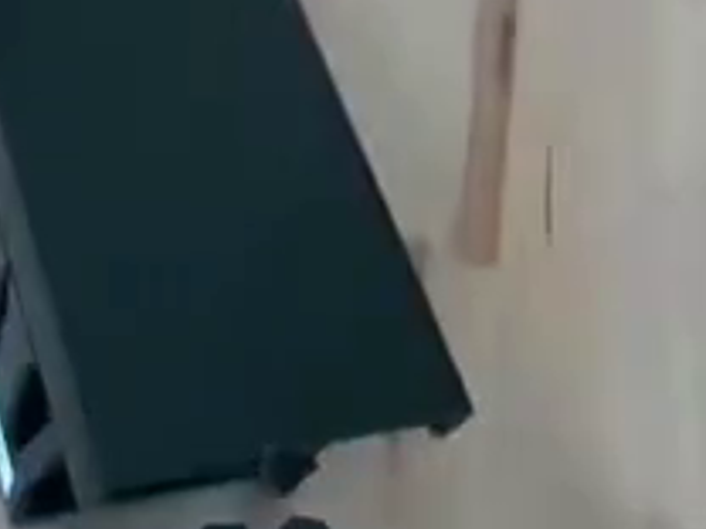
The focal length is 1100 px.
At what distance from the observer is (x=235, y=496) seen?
178 mm

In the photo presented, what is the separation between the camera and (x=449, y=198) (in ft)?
0.757

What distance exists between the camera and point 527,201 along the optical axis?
239mm

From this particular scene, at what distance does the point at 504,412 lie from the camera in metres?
0.209

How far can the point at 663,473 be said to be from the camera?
217 mm

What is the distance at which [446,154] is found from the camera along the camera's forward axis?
23.7 centimetres

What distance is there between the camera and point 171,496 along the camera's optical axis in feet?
0.567

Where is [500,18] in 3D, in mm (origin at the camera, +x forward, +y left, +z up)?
(265, -31, 54)

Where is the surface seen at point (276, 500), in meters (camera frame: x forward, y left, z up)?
(0.181, 0.013, -0.039)

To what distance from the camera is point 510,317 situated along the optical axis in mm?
222

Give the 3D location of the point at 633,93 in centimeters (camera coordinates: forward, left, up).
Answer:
(27.0, -6.1, 3.8)

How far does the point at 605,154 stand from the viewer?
25.5 cm

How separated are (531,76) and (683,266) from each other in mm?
53
